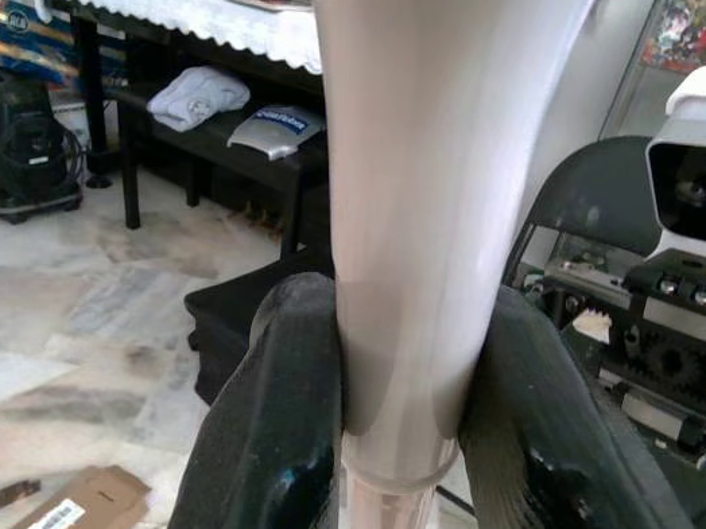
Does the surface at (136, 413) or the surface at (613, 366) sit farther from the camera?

The surface at (136, 413).

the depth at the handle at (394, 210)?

Approximately 62 mm.

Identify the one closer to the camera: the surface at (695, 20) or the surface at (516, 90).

The surface at (516, 90).

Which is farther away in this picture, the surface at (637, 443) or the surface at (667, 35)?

The surface at (667, 35).

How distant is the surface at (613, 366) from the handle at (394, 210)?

Approximately 151 mm.

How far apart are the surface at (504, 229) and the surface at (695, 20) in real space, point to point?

Approximately 1431 mm.

